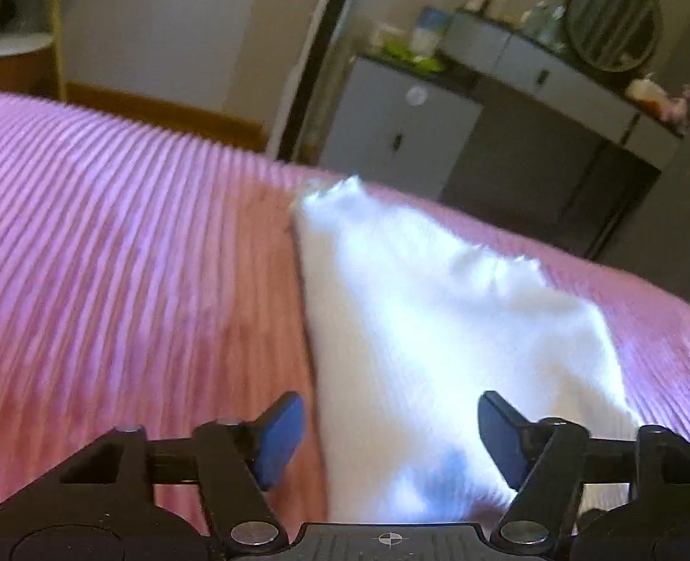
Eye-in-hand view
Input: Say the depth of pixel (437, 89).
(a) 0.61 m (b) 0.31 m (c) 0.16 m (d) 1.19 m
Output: (d)
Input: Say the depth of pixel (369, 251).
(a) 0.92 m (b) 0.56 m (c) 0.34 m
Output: (c)
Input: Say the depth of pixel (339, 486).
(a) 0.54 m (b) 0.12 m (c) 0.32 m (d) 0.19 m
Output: (d)
